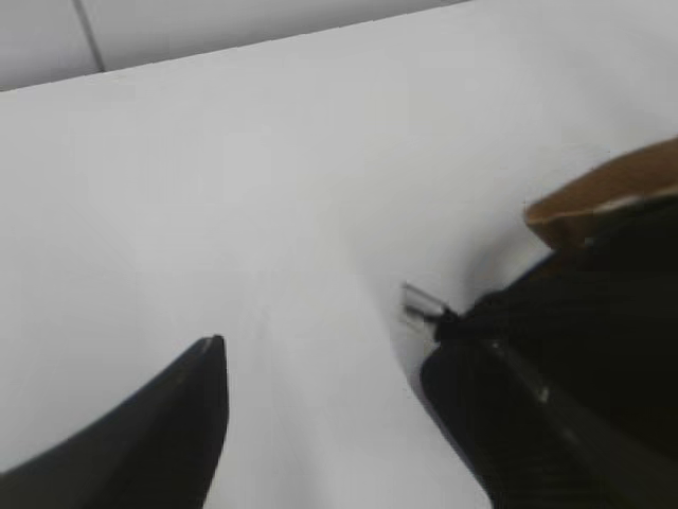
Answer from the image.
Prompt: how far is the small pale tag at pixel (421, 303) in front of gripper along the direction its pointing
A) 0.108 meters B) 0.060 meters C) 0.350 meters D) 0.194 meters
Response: D) 0.194 meters

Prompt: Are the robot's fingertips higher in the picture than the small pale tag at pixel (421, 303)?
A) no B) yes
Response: A) no

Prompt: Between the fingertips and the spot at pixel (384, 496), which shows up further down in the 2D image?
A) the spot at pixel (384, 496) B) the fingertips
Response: A) the spot at pixel (384, 496)

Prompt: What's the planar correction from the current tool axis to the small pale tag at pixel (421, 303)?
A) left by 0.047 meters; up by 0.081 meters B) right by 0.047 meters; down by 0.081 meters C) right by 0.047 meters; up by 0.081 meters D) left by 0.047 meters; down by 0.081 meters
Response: B) right by 0.047 meters; down by 0.081 meters

